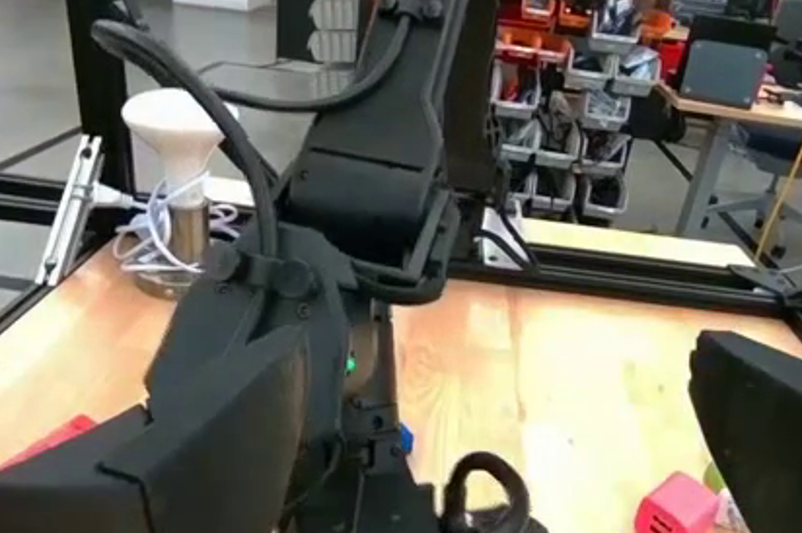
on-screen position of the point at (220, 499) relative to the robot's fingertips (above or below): Below.
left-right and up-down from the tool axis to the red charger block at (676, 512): Right by 0.13 m, down by 0.23 m.
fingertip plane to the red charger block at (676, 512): 0.20 m.
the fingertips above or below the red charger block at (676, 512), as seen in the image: Above.
